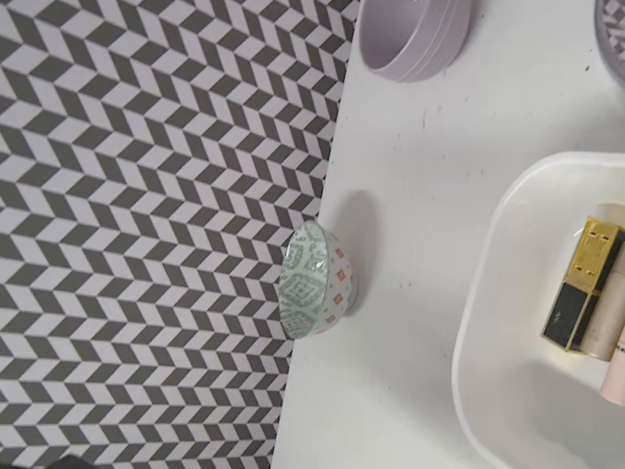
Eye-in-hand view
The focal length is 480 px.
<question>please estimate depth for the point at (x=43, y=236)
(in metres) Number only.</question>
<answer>0.581</answer>
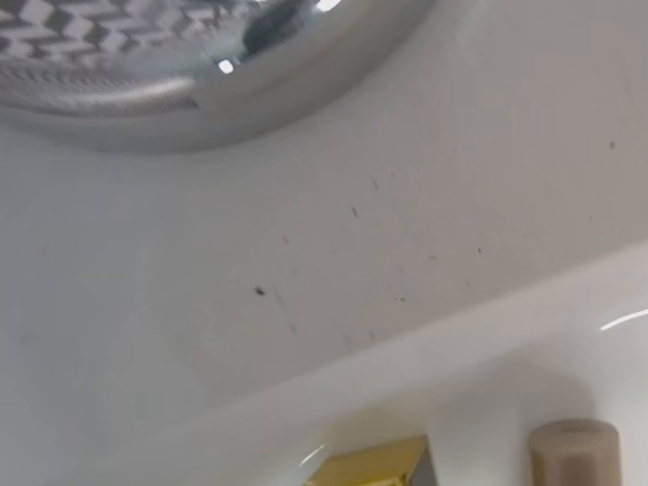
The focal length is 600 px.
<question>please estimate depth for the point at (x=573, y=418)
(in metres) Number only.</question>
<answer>0.123</answer>
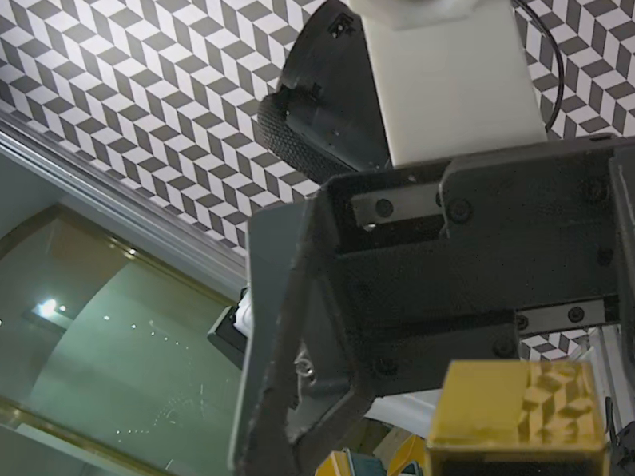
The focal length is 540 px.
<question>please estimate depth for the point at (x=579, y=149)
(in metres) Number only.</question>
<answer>0.133</answer>
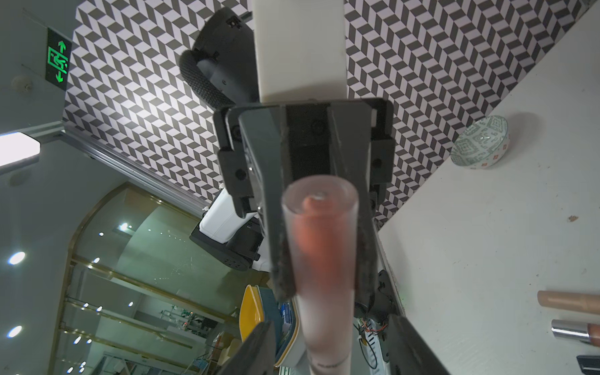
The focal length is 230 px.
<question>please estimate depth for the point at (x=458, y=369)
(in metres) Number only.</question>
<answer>0.316</answer>
